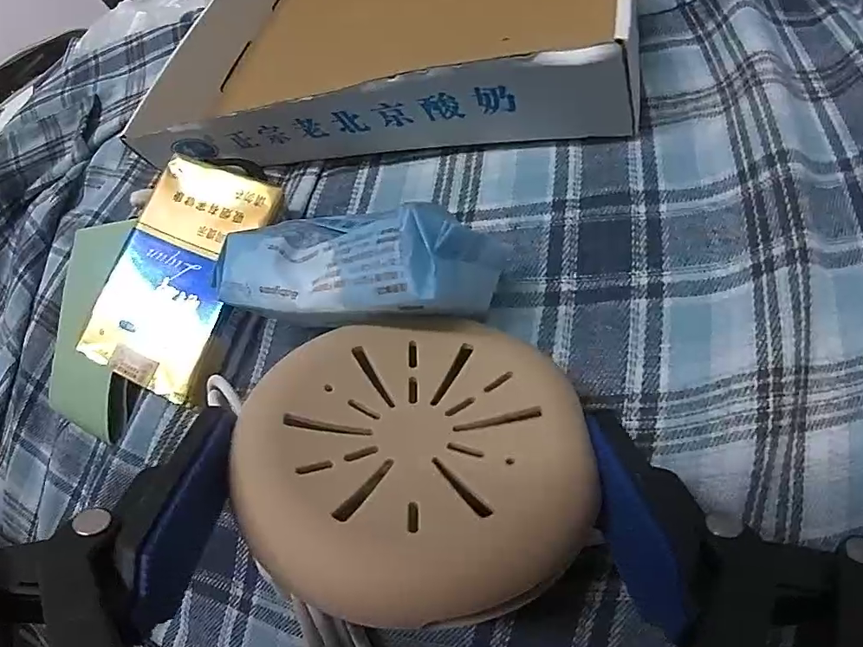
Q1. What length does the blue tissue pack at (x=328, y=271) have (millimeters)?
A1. 83 mm

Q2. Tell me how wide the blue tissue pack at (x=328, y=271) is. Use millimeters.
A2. 27 mm

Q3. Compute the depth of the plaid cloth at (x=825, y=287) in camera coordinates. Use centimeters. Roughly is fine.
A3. 11 cm

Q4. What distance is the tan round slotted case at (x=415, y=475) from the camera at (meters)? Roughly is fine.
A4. 0.10 m

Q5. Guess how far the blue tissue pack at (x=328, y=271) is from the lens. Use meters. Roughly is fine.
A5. 0.13 m

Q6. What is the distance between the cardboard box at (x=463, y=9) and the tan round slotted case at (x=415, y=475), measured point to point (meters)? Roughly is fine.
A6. 0.22 m

